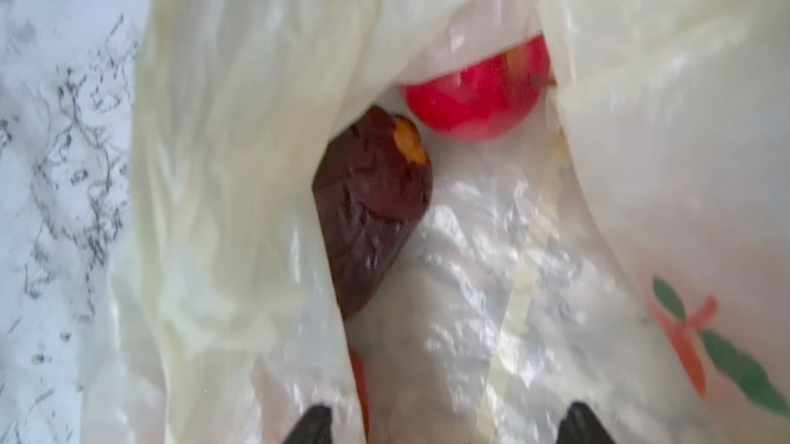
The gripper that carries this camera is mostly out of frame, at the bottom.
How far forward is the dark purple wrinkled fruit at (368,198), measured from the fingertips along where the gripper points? 7.7 centimeters.
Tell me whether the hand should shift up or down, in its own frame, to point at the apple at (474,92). You'd move up.
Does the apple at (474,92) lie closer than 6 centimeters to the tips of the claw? nope
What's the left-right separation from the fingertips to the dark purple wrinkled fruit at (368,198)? 2.8 centimeters to the left or so.
